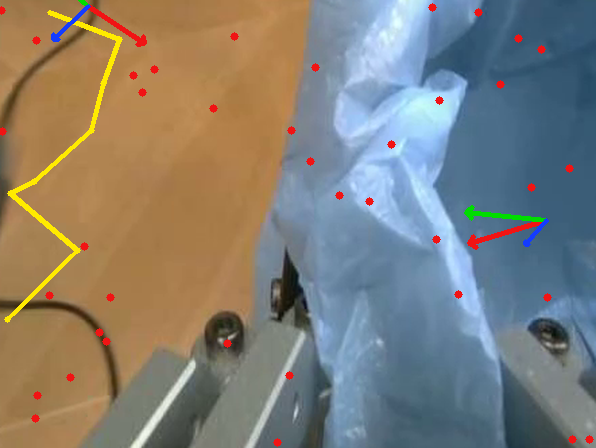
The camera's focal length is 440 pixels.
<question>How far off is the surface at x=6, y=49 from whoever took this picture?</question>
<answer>69.9 cm.</answer>
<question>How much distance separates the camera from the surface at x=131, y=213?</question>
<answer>58.1 cm.</answer>
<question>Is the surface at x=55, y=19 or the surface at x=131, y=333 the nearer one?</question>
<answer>The surface at x=131, y=333.</answer>
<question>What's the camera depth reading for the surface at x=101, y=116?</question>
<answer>63.9 cm.</answer>
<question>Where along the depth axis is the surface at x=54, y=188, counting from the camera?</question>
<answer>60.3 cm.</answer>
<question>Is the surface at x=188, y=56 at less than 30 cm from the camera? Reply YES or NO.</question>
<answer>NO.</answer>
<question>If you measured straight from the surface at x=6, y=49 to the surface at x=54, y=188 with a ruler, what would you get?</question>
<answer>23.3 cm.</answer>
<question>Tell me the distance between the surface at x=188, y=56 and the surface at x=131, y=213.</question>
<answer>20.8 cm.</answer>
